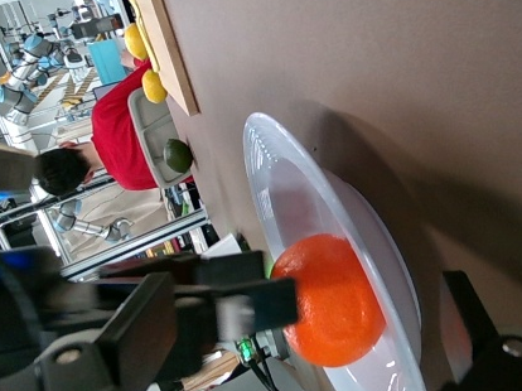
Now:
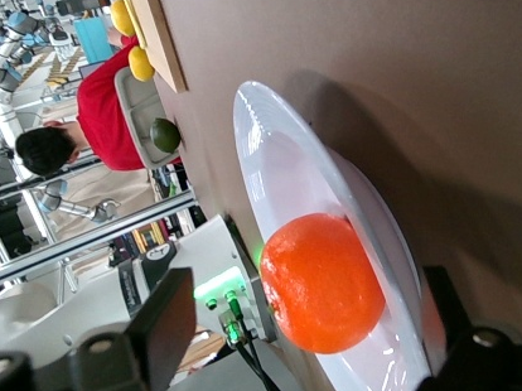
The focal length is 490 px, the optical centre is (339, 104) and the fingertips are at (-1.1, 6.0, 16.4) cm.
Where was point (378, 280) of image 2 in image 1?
[377, 298]
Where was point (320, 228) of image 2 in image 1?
[324, 249]
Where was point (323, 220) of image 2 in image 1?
[326, 241]
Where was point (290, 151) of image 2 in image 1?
[295, 177]
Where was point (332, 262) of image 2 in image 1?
[335, 281]
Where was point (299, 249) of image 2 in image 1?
[305, 268]
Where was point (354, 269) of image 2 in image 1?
[356, 286]
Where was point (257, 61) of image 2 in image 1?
[265, 89]
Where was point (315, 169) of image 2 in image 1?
[318, 194]
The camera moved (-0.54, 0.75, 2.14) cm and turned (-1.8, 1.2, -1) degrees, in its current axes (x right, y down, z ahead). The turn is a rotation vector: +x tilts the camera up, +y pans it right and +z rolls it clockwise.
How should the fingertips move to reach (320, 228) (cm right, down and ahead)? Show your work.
Same point in image 1: (324, 249)
Lens distortion: small
Corrected for the turn = (324, 249) rotated by (1.8, -1.2, 1) degrees = (312, 232)
Shift in x = 312 − 320 = -8 px, too small to triangulate
Estimated depth ≈ 24.4 cm
Right of the camera = (x − centre x) × depth / focal length = (320 − 339) × 24.4 / 490 = -0.9 cm
Down from the camera = (y − centre y) × depth / focal length = (228 − 104) × 24.4 / 490 = 6.2 cm
From the fingertips = (right, down, depth) − fingertips = (-0.9, 6.2, 24.4) − (-1.1, 6.0, 16.4) = (0.2, 0.2, 8.0) cm
Between the fingers? no
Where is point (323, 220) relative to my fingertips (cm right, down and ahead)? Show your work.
Same point in image 1: (326, 241)
Lens distortion: small
Corrected for the turn = (326, 241) rotated by (1.8, -1.2, 1) degrees = (314, 224)
Shift in x = 314 − 323 = -9 px, too small to triangulate
Estimated depth ≈ 25.2 cm
Right of the camera = (x − centre x) × depth / focal length = (323 − 339) × 25.2 / 490 = -0.8 cm
Down from the camera = (y − centre y) × depth / focal length = (220 − 104) × 25.2 / 490 = 6.0 cm
From the fingertips = (right, down, depth) − fingertips = (-0.8, 6.0, 25.2) − (-1.1, 6.0, 16.4) = (0.3, 0.0, 8.8) cm
Between the fingers? no
